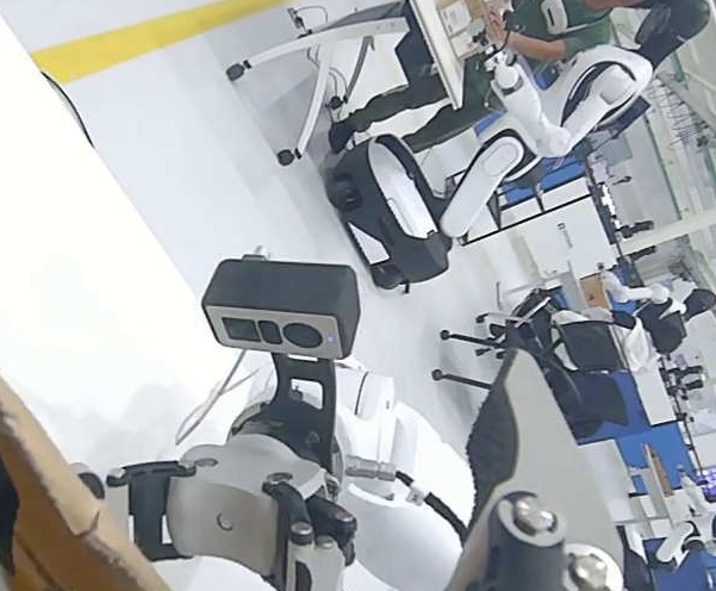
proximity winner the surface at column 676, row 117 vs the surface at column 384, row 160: surface at column 384, row 160
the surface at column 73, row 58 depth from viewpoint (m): 1.43
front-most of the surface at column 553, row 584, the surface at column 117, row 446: surface at column 553, row 584
